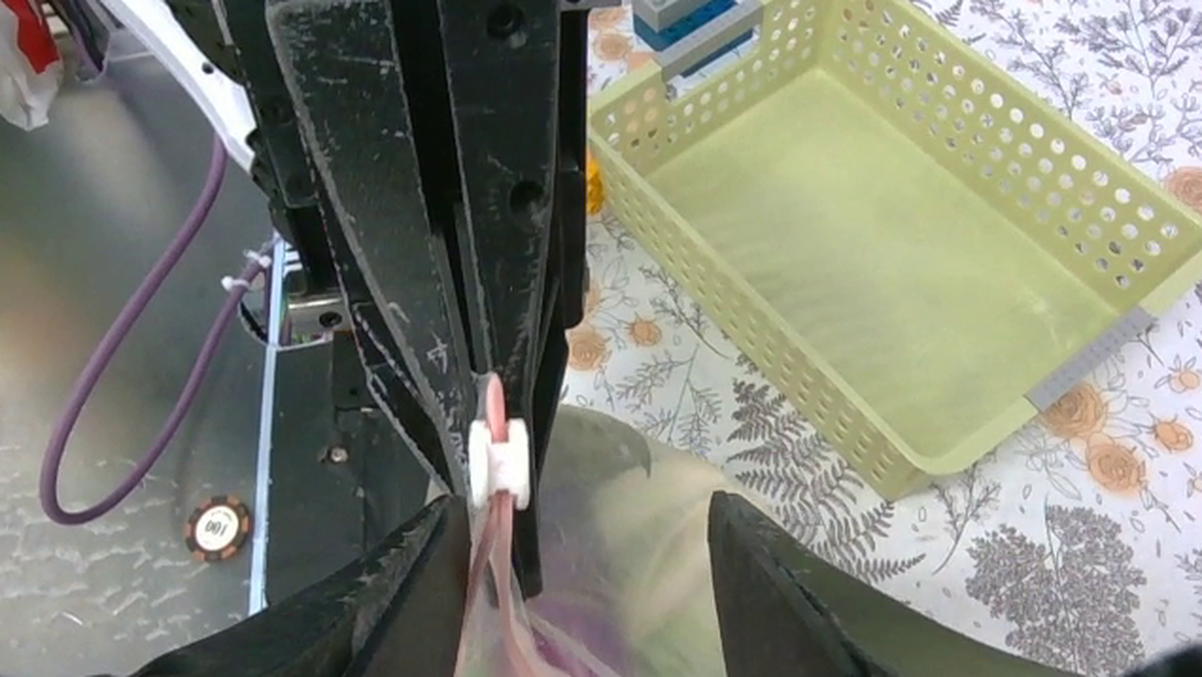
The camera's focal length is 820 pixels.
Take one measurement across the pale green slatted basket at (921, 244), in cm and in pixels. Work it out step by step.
Actual size ~ 21.6 cm
Edges: (735, 343), (1012, 80)
Size in the image = sqrt((1012 - 735)**2 + (343 - 80)**2) = 382 px
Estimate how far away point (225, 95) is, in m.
0.395
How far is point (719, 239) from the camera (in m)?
0.537
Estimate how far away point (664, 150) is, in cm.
55.7
